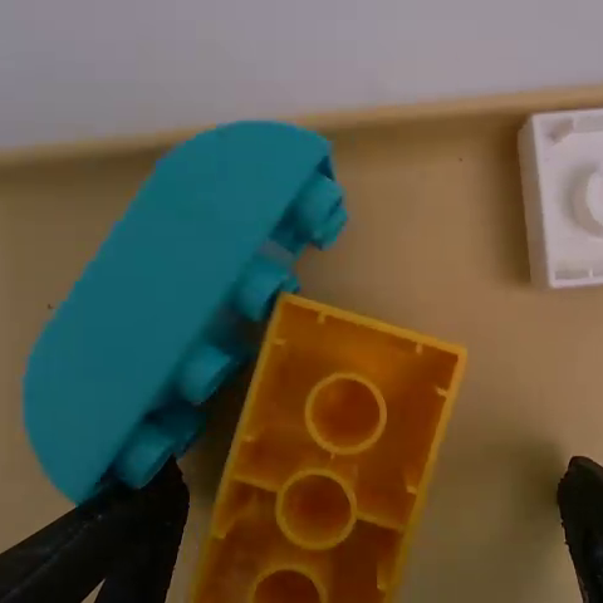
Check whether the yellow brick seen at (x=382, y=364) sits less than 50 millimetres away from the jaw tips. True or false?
True
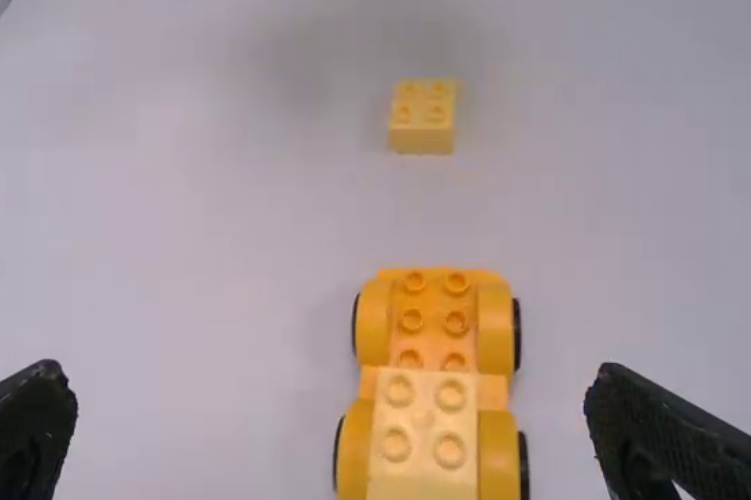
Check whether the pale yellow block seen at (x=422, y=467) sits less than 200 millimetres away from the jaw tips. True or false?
True
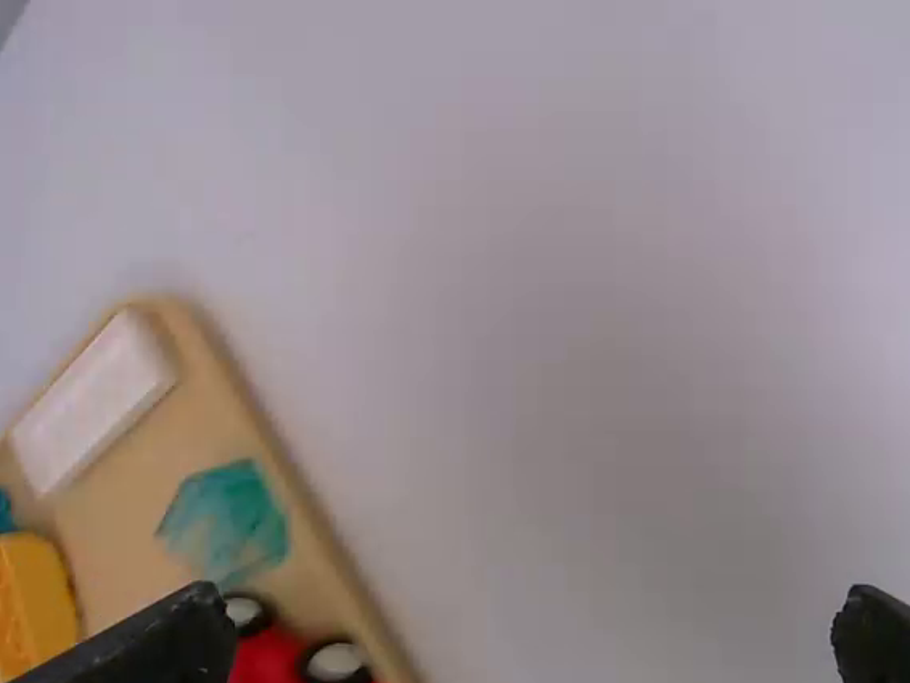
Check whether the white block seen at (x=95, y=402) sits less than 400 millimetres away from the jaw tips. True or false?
True
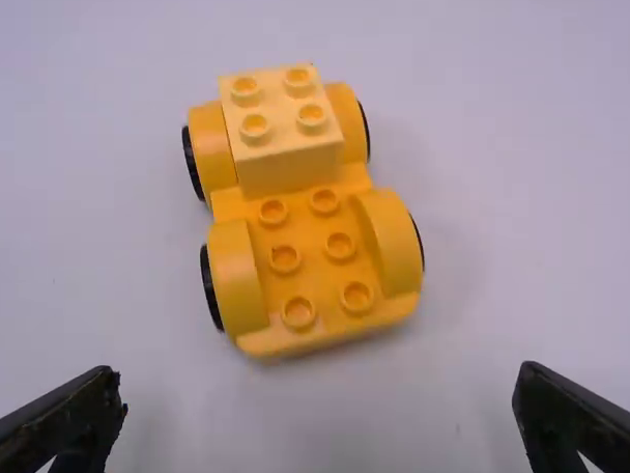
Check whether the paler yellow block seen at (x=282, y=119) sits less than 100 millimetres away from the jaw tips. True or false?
True
